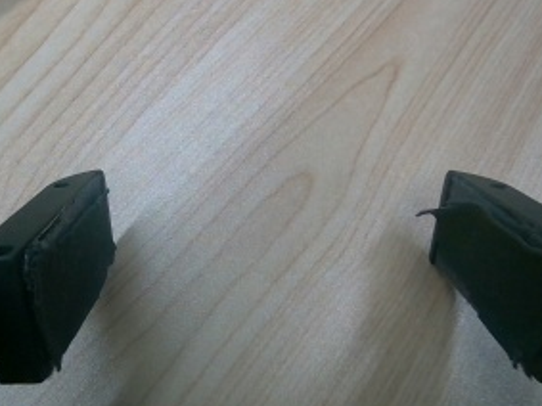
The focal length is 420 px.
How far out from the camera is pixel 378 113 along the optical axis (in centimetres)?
12.2

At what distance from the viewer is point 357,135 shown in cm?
11.8

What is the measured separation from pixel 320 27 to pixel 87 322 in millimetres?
110

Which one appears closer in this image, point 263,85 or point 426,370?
point 426,370

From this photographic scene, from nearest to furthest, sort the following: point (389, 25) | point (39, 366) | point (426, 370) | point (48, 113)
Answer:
point (39, 366), point (426, 370), point (48, 113), point (389, 25)

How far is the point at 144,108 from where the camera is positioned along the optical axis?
0.386 feet

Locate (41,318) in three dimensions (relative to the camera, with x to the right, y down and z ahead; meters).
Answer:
(-0.037, 0.018, 0.063)

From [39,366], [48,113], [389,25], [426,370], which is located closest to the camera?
[39,366]

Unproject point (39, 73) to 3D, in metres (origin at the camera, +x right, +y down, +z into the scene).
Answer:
(-0.070, -0.039, 0.120)

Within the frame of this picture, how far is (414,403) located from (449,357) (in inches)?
0.51

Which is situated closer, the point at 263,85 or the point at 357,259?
the point at 357,259

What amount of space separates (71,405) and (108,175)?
55 millimetres

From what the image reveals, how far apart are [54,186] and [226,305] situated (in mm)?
46

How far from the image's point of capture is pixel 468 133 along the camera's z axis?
0.121 metres

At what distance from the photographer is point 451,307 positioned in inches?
3.92

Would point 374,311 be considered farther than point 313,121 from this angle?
No

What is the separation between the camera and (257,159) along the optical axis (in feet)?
0.370

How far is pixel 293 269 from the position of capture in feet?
0.331

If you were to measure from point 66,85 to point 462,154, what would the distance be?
11.5cm

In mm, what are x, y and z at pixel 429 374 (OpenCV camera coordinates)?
(35, 37, 93)

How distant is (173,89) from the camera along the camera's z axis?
12.1cm

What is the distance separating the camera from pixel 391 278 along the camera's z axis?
0.333 ft

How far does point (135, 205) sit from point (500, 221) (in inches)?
3.16
